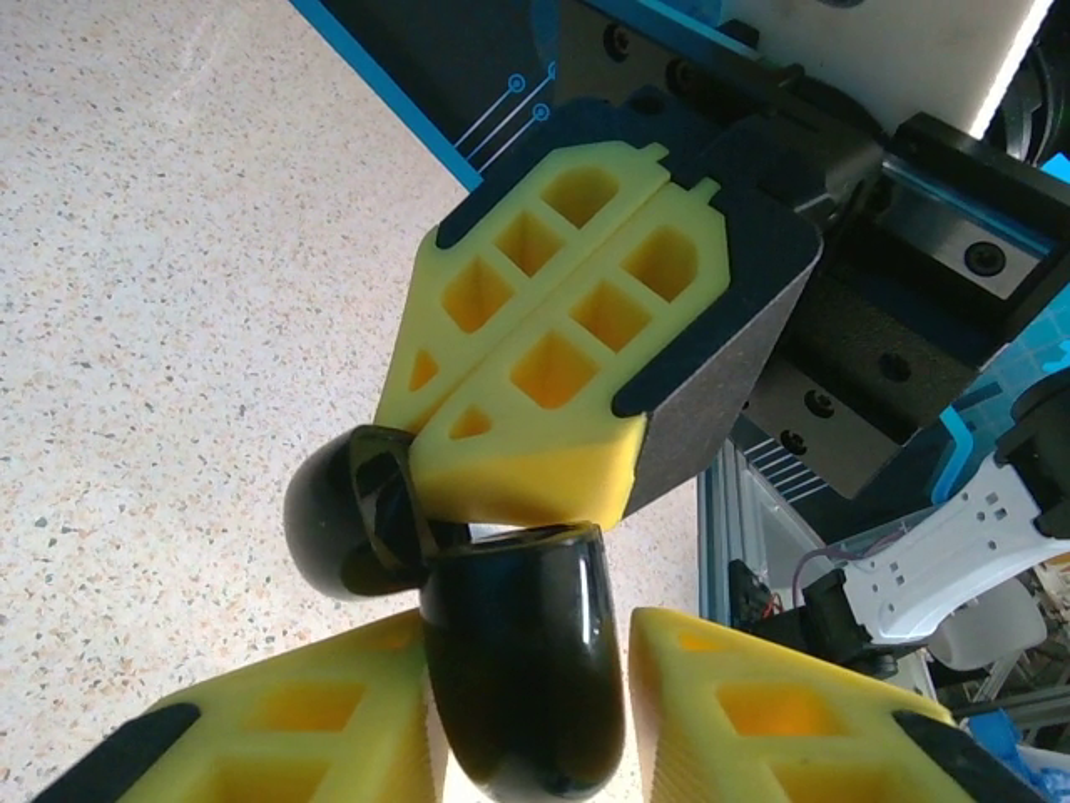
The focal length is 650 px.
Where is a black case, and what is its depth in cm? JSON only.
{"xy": [527, 671], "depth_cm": 6.3}
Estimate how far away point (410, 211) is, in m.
0.565
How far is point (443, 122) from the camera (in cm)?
69.6
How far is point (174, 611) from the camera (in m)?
0.276
